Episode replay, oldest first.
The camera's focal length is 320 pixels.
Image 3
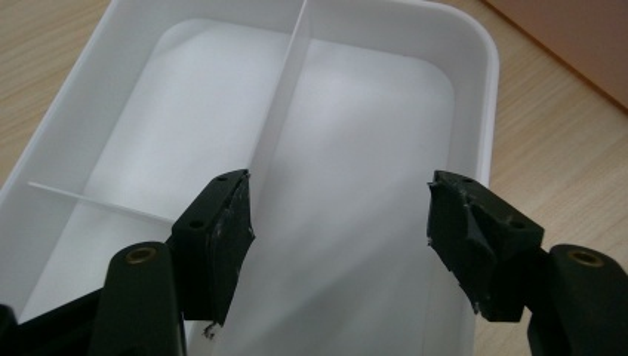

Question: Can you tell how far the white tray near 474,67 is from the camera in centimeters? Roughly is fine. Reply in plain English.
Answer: About 14cm from the camera.

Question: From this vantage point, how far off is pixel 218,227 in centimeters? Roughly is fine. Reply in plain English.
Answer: It's 7cm away.

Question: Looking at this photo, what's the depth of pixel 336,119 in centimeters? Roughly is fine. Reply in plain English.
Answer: Around 15cm.

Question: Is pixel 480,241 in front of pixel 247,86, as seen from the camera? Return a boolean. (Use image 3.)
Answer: True

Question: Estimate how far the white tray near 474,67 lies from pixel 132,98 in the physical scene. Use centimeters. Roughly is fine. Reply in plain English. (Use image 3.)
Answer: Estimated: 15cm.

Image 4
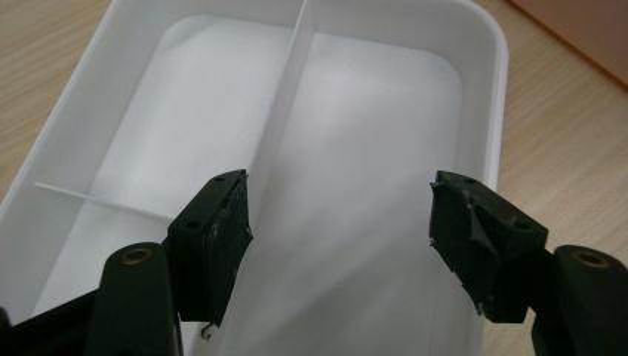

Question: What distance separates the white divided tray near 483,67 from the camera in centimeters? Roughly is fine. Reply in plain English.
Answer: Close to 13cm.

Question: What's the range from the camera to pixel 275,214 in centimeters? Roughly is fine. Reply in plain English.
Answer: 13cm from the camera.

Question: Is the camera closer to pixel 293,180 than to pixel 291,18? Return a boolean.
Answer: True

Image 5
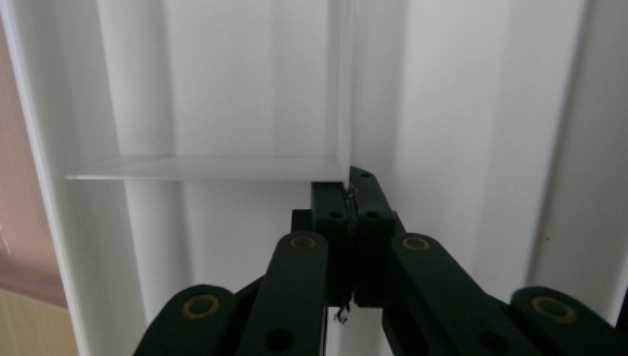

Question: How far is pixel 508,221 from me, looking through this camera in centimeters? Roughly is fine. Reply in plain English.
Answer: Its depth is about 16cm.

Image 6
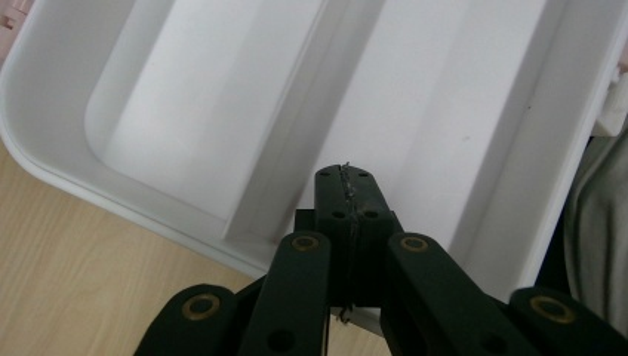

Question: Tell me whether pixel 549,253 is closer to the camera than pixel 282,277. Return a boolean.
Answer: False

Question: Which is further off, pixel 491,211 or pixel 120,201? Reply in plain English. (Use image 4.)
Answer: pixel 120,201

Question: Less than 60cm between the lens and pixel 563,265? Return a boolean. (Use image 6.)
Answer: True

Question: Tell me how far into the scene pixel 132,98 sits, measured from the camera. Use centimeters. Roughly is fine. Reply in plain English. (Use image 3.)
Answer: About 15cm from the camera.

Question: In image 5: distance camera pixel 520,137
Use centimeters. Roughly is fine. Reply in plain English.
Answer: That's 14cm.

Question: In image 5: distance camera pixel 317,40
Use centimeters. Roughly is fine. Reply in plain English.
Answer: Somewhere near 14cm.

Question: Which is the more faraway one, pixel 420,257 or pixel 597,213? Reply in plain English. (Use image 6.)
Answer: The farther one is pixel 597,213.

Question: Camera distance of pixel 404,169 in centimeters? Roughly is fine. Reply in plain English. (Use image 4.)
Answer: The depth is 13cm.

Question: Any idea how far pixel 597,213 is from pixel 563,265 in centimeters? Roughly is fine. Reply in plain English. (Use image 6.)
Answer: Looks like 5cm.

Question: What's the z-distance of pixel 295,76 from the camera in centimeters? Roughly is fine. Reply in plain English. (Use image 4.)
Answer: Estimated at 15cm.

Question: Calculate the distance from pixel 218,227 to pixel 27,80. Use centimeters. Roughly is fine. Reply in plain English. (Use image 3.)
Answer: Just about 16cm.

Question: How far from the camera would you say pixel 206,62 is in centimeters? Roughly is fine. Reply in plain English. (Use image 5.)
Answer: Approximately 14cm.

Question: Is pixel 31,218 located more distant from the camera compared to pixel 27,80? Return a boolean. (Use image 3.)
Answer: False

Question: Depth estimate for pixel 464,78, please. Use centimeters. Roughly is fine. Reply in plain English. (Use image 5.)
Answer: Maybe 14cm.

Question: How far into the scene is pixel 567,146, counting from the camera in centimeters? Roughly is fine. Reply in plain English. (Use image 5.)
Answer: Estimated at 14cm.

